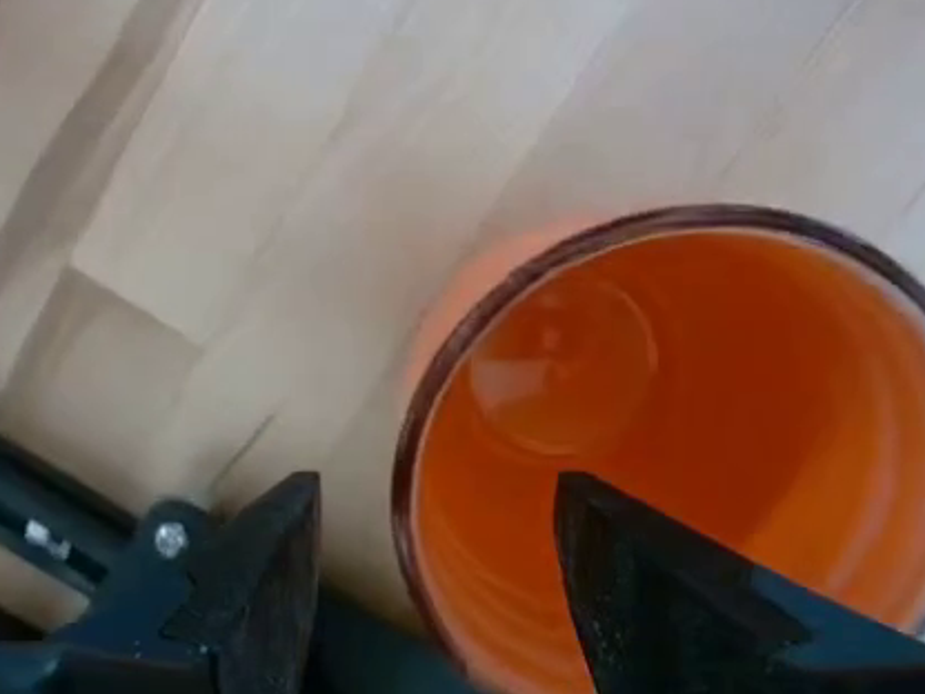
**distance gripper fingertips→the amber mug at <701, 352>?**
11.1 centimeters

